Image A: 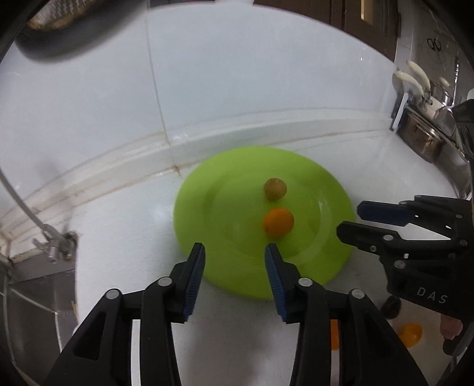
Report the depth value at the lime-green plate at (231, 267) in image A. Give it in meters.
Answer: About 0.161 m.
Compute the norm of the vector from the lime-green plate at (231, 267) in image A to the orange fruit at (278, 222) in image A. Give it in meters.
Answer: About 0.061 m.
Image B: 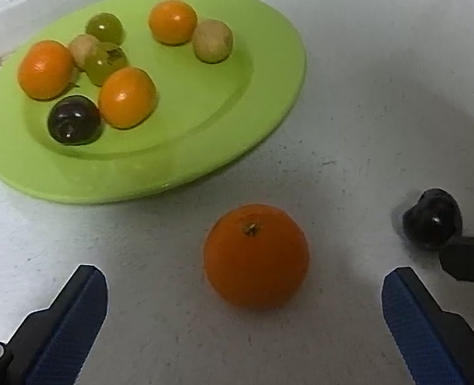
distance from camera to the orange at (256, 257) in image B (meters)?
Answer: About 0.141 m.
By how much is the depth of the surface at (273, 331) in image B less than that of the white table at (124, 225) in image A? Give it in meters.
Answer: 0.053 m.
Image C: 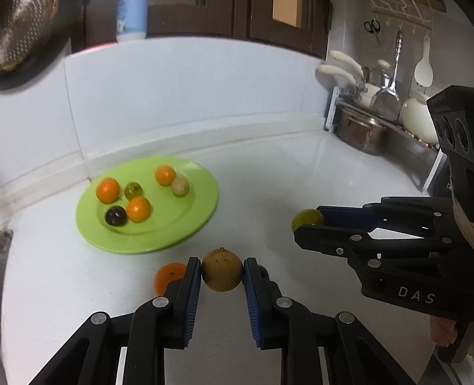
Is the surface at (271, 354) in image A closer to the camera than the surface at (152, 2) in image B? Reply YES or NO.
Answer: YES.
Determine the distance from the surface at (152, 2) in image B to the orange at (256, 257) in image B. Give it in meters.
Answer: About 0.248 m.
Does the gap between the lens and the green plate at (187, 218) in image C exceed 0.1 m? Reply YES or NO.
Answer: YES.
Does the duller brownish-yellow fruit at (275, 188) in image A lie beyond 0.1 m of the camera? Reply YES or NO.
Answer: YES.
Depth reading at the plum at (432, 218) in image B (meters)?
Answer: About 0.155 m.
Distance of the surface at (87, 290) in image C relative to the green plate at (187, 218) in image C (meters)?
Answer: About 0.153 m.
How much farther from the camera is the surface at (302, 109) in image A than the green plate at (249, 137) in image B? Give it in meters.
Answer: 0.102 m.
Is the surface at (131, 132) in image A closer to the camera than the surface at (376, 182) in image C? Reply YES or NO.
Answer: YES.
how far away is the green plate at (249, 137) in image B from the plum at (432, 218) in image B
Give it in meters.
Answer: About 0.093 m.
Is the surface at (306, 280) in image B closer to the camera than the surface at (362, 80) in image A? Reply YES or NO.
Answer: YES.
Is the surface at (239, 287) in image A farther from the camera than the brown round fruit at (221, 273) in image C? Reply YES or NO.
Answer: YES.
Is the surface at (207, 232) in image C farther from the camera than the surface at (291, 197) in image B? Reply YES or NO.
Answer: YES.
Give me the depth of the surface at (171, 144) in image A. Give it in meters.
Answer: About 0.246 m.
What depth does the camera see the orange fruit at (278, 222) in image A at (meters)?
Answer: About 0.171 m.
